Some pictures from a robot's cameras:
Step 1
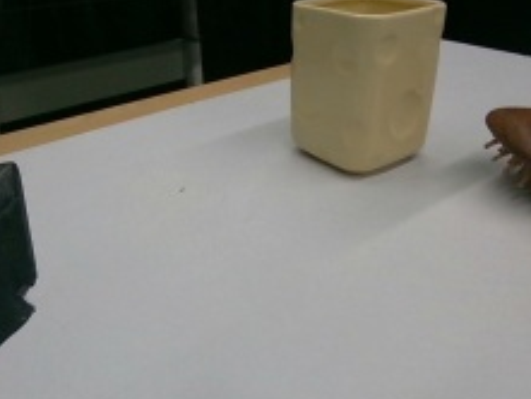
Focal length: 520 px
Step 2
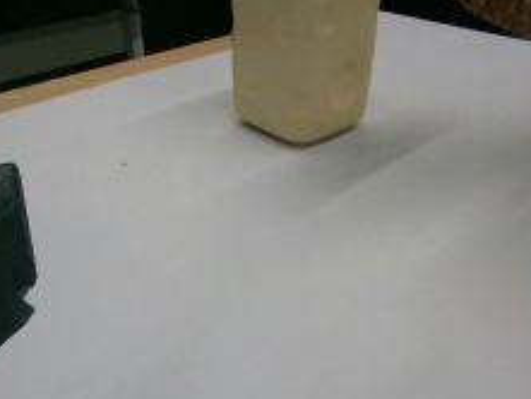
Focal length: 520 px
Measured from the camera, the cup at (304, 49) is 33.2 cm away.
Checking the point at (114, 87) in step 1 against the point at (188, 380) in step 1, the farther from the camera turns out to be the point at (114, 87) in step 1.
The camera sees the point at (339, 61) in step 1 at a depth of 33.7 cm.
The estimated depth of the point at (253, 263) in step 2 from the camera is 26.7 cm.
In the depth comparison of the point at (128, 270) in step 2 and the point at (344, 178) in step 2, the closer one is the point at (128, 270) in step 2.
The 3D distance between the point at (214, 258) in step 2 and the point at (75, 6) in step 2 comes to 202.9 cm.
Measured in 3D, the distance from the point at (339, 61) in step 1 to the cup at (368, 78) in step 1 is 2.2 cm.
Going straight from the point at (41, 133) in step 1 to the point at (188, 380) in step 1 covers 35.1 cm.
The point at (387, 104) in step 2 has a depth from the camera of 44.9 cm.
